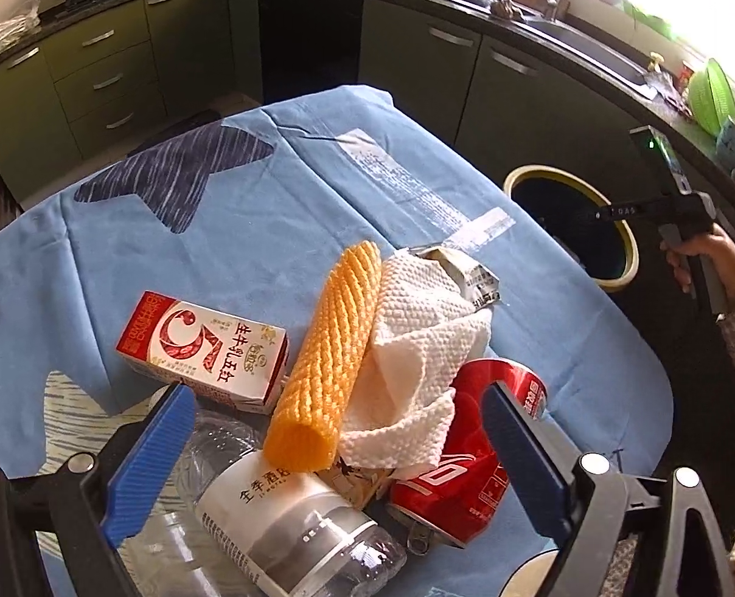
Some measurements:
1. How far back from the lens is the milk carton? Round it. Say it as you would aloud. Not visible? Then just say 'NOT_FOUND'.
twenty-two centimetres
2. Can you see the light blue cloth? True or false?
true
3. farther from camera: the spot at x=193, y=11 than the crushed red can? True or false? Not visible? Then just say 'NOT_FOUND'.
true
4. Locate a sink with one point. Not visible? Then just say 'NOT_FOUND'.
x=578, y=34
